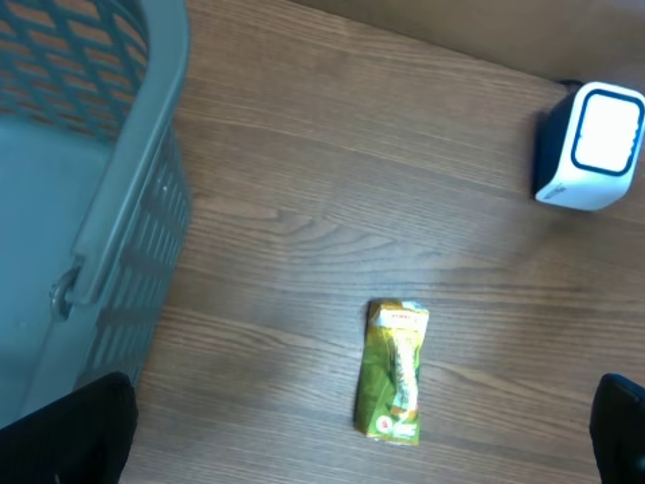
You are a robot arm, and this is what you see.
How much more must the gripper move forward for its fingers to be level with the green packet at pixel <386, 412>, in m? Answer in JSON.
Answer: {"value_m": 0.231}
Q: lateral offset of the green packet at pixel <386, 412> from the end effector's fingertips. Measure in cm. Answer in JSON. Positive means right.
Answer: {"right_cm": 2.8}
